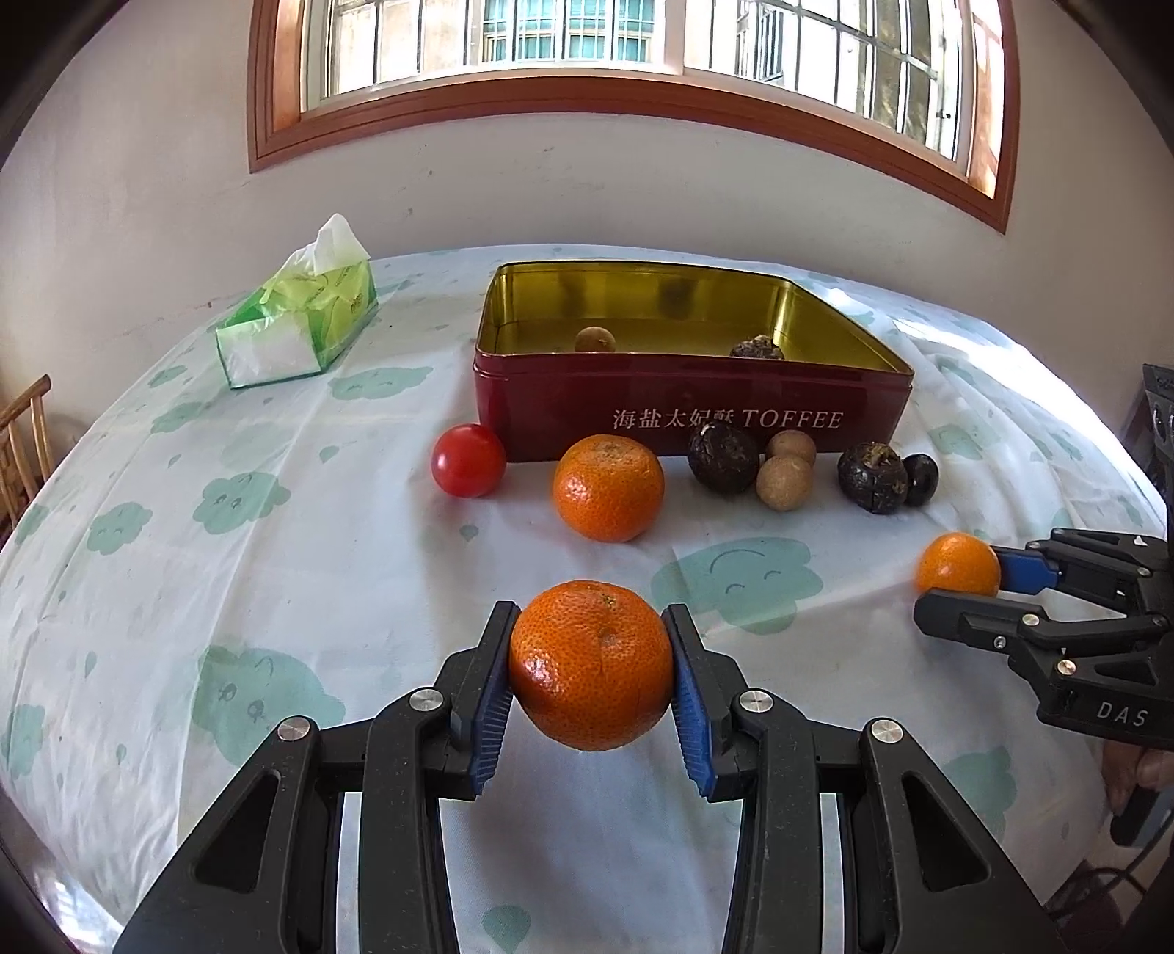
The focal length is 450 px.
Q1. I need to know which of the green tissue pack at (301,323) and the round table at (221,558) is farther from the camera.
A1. The green tissue pack.

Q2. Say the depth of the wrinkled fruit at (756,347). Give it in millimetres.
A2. 263 mm.

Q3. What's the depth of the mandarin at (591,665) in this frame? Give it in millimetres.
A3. 89 mm.

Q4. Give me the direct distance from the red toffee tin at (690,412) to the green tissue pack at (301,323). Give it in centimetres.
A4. 26.1 cm.

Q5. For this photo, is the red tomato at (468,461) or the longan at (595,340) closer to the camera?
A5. The red tomato.

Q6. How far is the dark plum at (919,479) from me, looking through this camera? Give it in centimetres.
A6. 18.2 cm.

